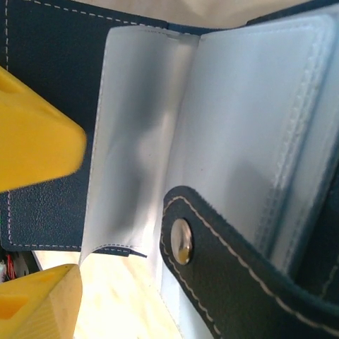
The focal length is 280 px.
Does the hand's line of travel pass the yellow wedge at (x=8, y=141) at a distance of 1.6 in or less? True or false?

False

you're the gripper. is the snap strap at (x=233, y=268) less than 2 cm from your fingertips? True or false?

False

